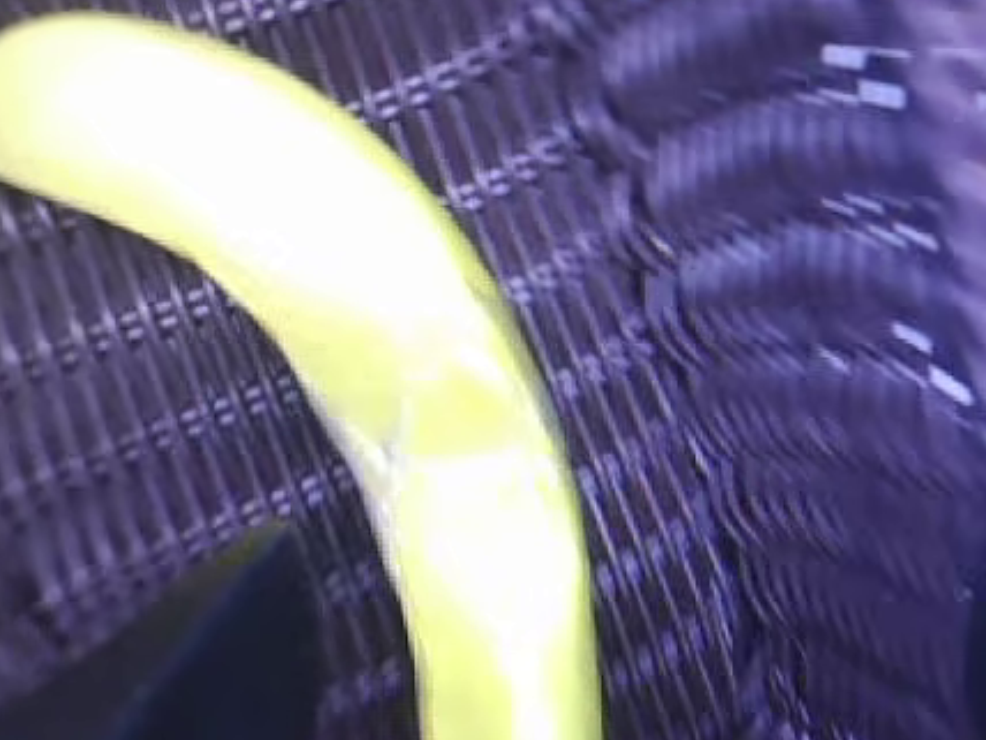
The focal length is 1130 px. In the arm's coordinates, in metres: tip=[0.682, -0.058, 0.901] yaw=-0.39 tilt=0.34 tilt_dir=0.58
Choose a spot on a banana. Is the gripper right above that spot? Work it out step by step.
Banana: pixel (139, 123)
Where the gripper would land: (532, 419)
Gap right in the picture ≈ -0.065 m
Gap up in the picture ≈ 0.056 m
Picture right, in the arm's axes = (cos(yaw), sin(yaw)) = (cos(-0.39), sin(-0.39)) = (0.925, -0.380)
Picture up, in the arm's axes = (-sin(yaw), cos(yaw)) = (0.380, 0.925)
Move = gap right × picture right + gap up × picture up = -0.065 × (0.925, -0.380) + 0.056 × (0.380, 0.925) = (-0.039, 0.077) m
Goal = tip + move = (0.682, -0.058) + (-0.039, 0.077) = (0.643, 0.019) m
Distance to move = √((-0.039)² + 0.077²) = 0.086 m
Lined up (within 0.02 m)? 0.086 ≥ 0.02, so no
